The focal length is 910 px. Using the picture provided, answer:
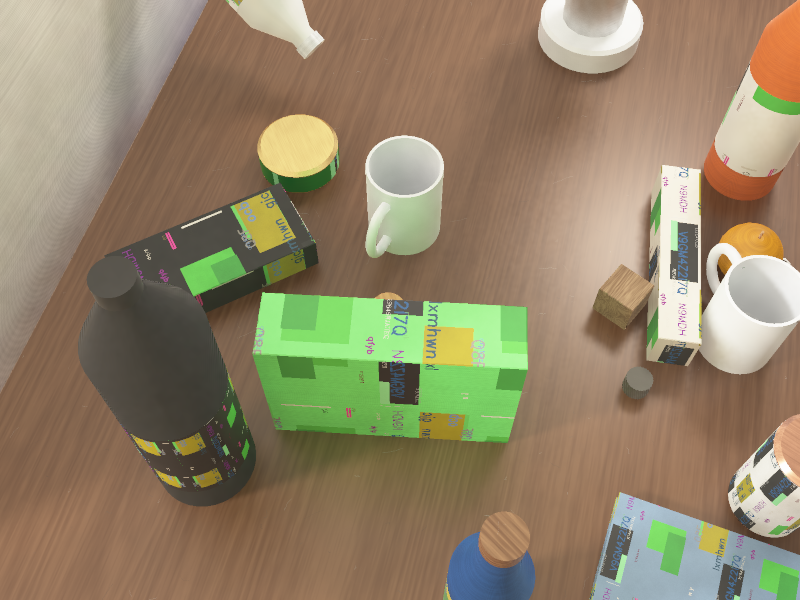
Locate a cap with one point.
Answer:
(637, 382)

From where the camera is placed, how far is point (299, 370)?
719 mm

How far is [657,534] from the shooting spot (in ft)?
2.519

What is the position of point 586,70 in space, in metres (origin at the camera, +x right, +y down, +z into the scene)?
(0.213, -0.263, 1.043)

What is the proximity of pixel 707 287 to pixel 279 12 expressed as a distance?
0.520 m

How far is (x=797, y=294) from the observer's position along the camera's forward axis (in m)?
0.812

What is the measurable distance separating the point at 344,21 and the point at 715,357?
1.912 feet

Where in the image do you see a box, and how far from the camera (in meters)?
[391,366], 0.703 meters

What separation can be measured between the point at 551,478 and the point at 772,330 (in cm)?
22.9

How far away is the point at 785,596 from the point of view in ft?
2.435

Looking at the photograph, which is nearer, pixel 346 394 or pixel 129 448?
pixel 346 394

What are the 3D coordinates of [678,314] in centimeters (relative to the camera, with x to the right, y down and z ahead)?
(25.6, 1.3, 83.8)

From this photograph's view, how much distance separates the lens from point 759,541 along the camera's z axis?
2.509 feet

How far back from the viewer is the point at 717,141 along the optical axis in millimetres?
938

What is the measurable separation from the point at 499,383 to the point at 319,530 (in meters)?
0.210

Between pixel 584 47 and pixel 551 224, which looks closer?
pixel 551 224

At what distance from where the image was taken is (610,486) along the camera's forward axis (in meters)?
0.804

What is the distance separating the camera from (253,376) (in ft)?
2.816

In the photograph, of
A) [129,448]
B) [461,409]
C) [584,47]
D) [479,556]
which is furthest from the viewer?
[584,47]
